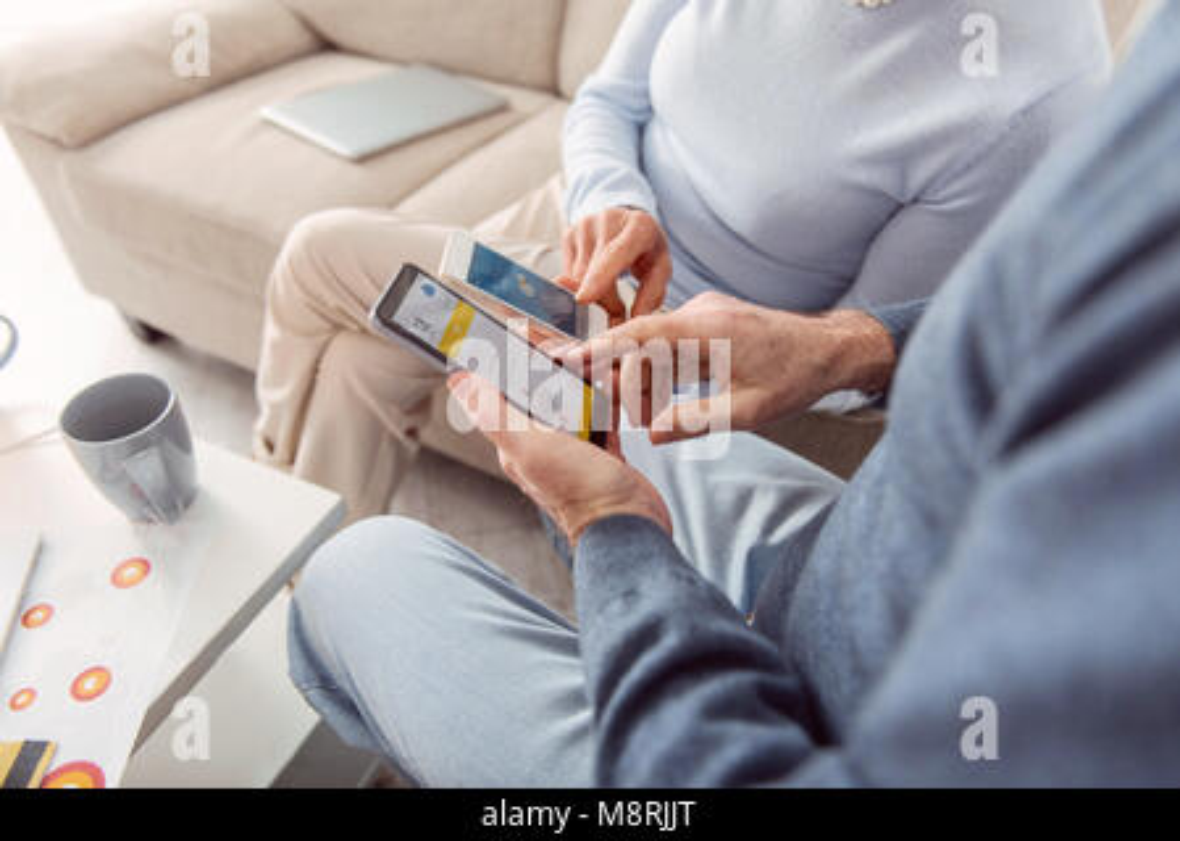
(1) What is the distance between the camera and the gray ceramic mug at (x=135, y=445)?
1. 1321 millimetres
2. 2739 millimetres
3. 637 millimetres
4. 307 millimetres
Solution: 3
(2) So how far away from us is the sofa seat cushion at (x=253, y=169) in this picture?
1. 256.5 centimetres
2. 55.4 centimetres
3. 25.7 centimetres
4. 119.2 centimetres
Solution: 4
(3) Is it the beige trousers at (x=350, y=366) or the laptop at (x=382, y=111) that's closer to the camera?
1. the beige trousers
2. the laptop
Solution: 1
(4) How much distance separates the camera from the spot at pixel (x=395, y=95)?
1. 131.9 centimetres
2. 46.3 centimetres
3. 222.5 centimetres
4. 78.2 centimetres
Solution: 1
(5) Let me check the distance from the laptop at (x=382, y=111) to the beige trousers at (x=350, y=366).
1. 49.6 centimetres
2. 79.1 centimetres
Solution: 1
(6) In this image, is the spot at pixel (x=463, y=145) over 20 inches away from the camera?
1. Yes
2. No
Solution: 1
